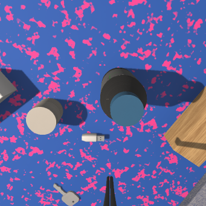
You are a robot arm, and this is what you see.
Operator: How far must I translate sideways so my jaws align with the cylinder in m?
Robot: 0.085 to the left
Operator: Quick one: is the key leftward of the tool tip? (yes/no)
Robot: yes
Operator: does the bottle fall within 0.041 m of gripper tips
(yes/no)
Robot: no
